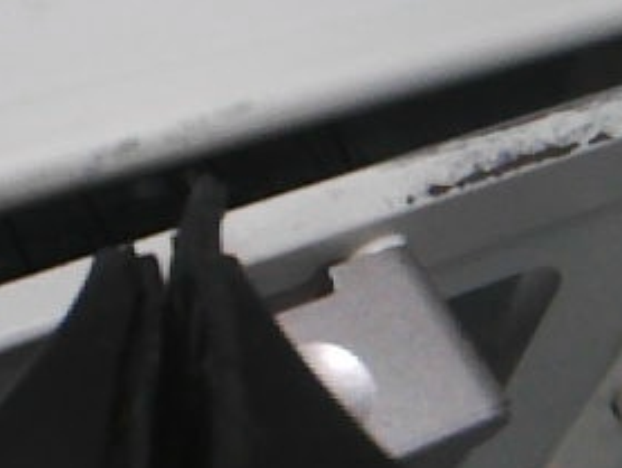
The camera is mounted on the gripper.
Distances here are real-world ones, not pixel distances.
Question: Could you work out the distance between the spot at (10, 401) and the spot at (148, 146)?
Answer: About 58mm, straight-line.

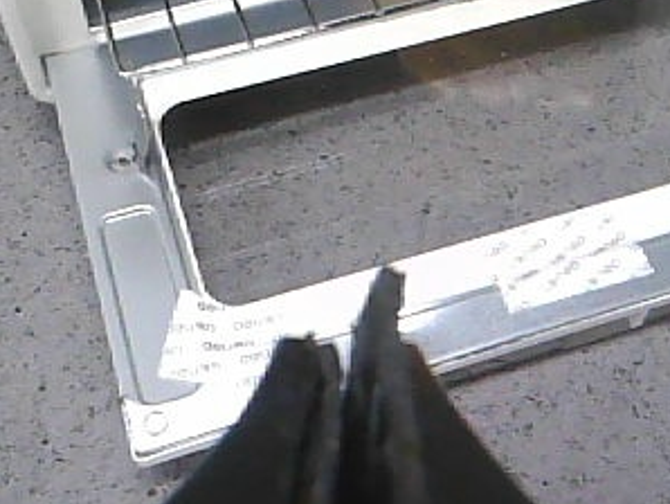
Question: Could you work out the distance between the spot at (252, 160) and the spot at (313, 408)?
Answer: About 327mm, straight-line.

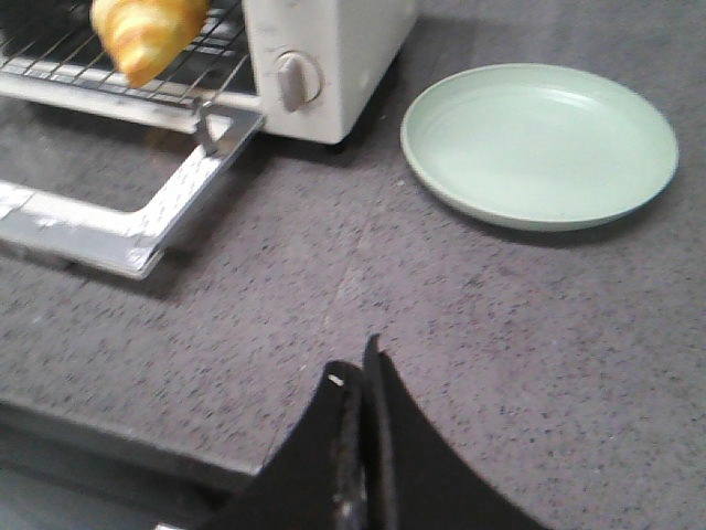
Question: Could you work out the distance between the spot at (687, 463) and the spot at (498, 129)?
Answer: About 279mm, straight-line.

